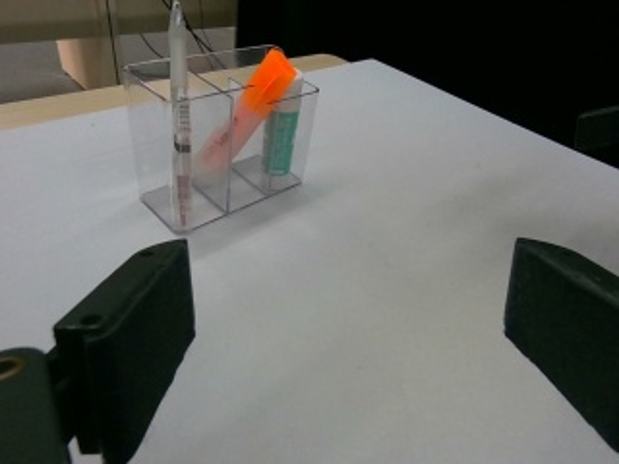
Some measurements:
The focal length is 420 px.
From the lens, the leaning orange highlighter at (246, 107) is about 0.275 m away.
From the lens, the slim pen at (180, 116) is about 0.243 m away.
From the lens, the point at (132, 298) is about 0.072 m away.
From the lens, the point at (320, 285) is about 0.289 m away.
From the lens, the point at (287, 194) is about 0.364 m away.
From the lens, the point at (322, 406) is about 0.221 m away.
